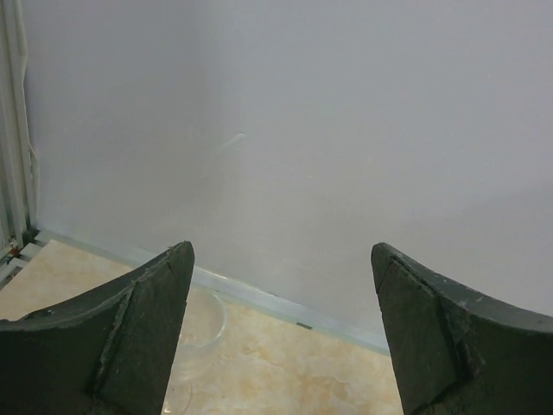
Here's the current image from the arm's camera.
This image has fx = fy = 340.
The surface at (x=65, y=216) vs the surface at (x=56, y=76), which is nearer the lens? The surface at (x=56, y=76).
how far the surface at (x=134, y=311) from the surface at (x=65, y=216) About 49.9 centimeters.
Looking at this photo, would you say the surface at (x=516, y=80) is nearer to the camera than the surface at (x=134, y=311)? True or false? False.
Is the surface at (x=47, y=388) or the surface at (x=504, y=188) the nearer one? The surface at (x=47, y=388).
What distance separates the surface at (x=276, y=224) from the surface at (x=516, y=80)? About 30.7 centimeters.
